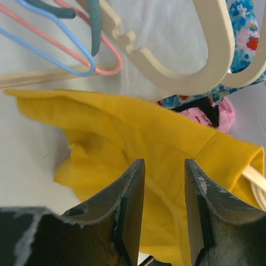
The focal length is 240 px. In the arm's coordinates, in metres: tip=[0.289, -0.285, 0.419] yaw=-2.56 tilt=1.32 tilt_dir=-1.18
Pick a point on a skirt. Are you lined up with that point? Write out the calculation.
Skirt: pixel (150, 132)
Spot straight below the gripper: (38, 205)
Error right in the picture ~ 0.034 m
Error up in the picture ~ 0.051 m
Picture right, in the arm's axes = (cos(yaw), sin(yaw)) = (cos(-2.56), sin(-2.56)) = (-0.836, -0.549)
Picture up, in the arm's axes = (-sin(yaw), cos(yaw)) = (0.549, -0.836)
Move = error right * picture right + error up * picture up = 0.034 * (-0.836, -0.549) + 0.051 * (0.549, -0.836) = (0.000, -0.061) m
New position = tip + move = (0.289, -0.285) + (0.000, -0.061) = (0.289, -0.346) m
Distance to move = sqrt(0.000**2 + (-0.061)**2) = 0.061 m
Lined up (within 0.02 m)? 0.061 >= 0.02, so no
